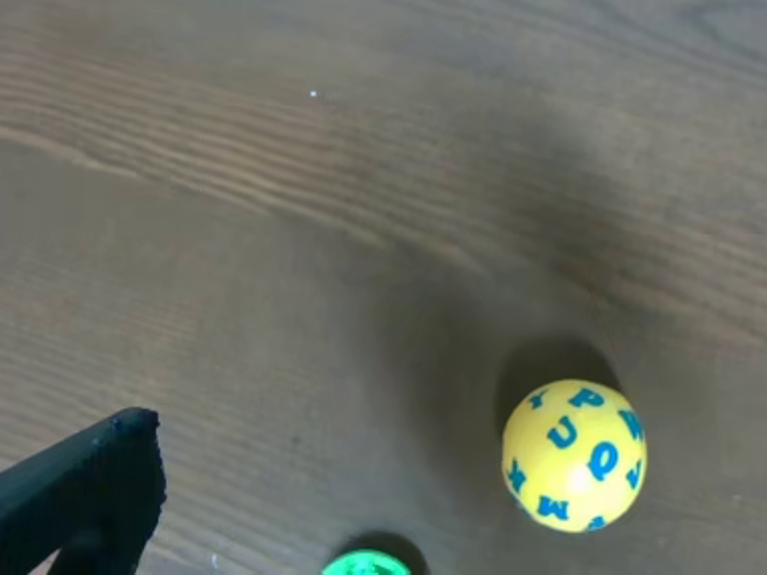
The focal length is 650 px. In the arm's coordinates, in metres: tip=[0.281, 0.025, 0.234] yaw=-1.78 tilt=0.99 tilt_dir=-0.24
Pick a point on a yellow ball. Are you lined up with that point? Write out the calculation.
Yellow ball: at (571, 433)
Spot straight below the gripper: (430, 547)
Error right in the picture ~ 0.057 m
Error up in the picture ~ 0.040 m
Picture right, in the arm's axes = (cos(yaw), sin(yaw)) = (cos(-1.78), sin(-1.78)) = (-0.208, -0.978)
Picture up, in the arm's axes = (-sin(yaw), cos(yaw)) = (0.978, -0.208)
Move = error right * picture right + error up * picture up = 0.057 * (-0.208, -0.978) + 0.040 * (0.978, -0.208) = (0.027, -0.064) m
New position = tip + move = (0.281, 0.025) + (0.027, -0.064) = (0.308, -0.039) m
Distance to move = sqrt(0.027**2 + (-0.064)**2) = 0.069 m
Lined up (within 0.02 m)? 0.069 >= 0.02, so no
